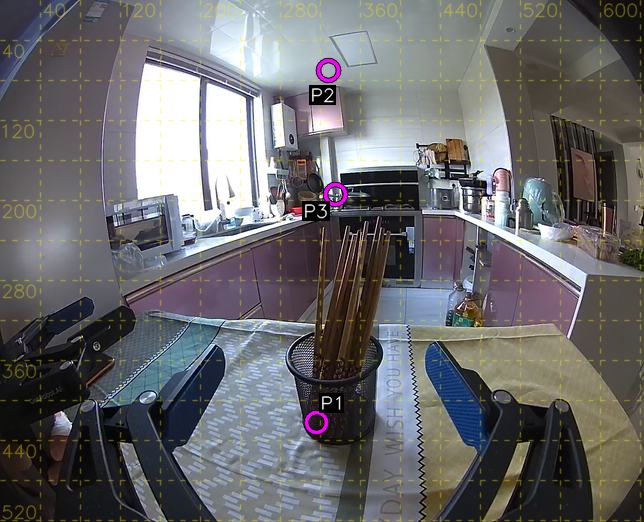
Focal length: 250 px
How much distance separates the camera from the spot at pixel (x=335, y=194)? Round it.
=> About 2.9 m from the camera.
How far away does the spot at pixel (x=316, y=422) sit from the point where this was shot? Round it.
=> 0.2 m.
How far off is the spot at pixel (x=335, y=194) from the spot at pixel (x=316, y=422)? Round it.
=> Estimated: 2.9 m.
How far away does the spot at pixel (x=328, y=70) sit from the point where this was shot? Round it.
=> It's about 1.8 m away.
